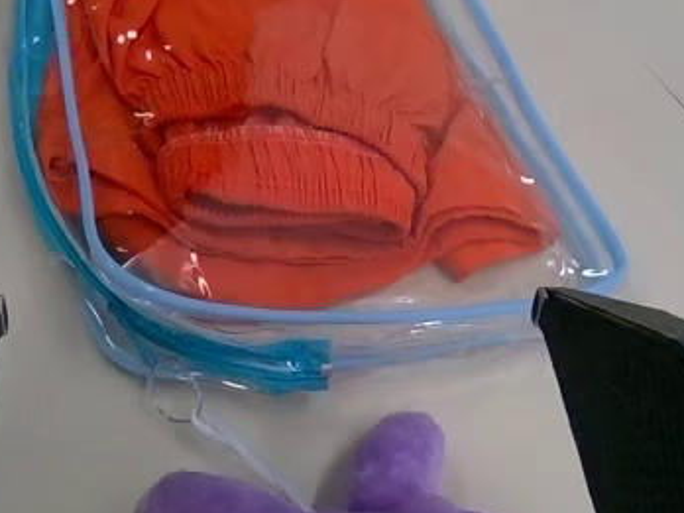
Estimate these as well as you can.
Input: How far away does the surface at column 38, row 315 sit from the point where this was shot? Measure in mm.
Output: Maybe 232 mm.
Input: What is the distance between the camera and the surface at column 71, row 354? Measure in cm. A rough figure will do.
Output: Maybe 23 cm.
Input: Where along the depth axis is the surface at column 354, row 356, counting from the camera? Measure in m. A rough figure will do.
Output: Its depth is about 0.25 m.
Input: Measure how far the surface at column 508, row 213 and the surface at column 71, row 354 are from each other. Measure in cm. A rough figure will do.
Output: Roughly 16 cm in a straight line.
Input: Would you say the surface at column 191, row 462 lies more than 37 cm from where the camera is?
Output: Nope
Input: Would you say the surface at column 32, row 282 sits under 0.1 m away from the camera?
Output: Nope
